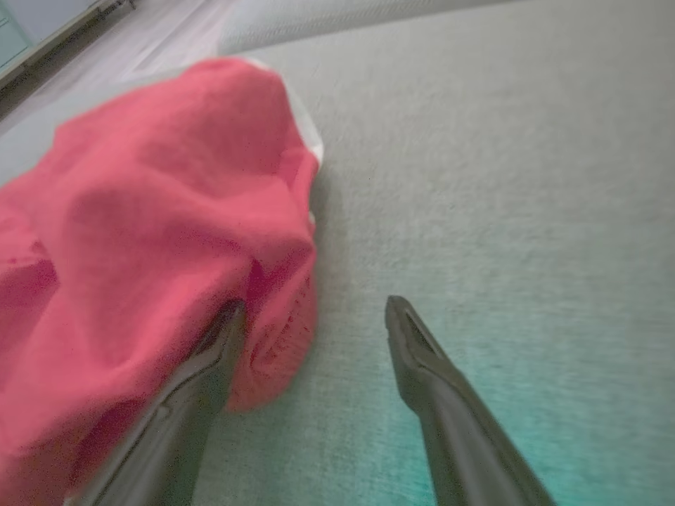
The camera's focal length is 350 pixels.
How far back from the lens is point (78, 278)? 0.080 m
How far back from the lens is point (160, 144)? 0.099 m
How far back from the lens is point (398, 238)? 0.150 m
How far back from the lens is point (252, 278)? 0.104 m
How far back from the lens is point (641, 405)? 0.100 m
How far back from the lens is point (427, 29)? 0.278 m
